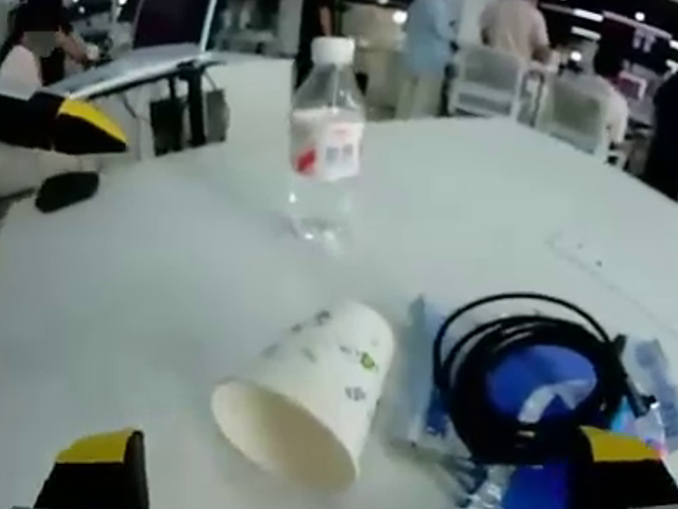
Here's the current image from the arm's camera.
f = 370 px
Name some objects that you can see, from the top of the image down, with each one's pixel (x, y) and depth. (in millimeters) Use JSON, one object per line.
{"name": "white chair", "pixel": [487, 82], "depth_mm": 2178}
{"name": "clear plastic bottle", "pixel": [328, 107], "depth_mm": 256}
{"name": "white chair", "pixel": [574, 112], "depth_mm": 1829}
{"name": "black computer mouse", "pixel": [61, 190], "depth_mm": 343}
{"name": "white paper cup", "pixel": [304, 410], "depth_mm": 128}
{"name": "coiled black cable", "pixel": [490, 436], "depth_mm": 163}

